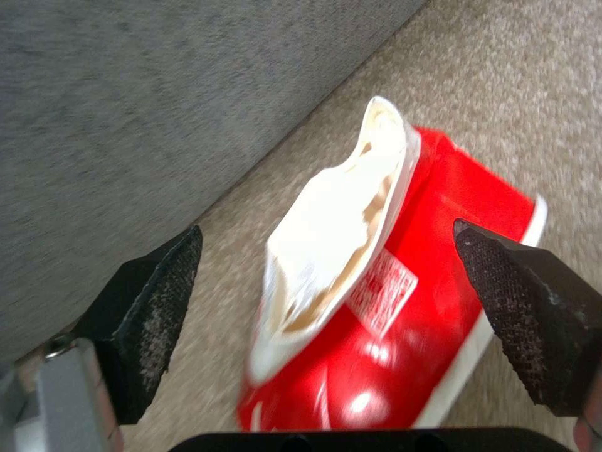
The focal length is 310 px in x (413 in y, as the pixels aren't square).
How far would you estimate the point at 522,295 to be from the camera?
0.282ft

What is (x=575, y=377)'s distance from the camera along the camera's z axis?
7.1 centimetres

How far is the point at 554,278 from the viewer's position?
3.17 inches

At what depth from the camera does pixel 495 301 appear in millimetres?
97

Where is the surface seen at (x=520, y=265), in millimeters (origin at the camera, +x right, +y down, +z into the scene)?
(62, 9, 87)

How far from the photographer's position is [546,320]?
0.077 m

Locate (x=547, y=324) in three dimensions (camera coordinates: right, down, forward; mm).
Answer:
(62, 19, 77)

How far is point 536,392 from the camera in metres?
0.081

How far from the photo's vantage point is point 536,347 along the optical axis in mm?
81

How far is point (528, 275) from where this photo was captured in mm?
84

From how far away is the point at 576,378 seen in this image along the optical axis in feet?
0.233
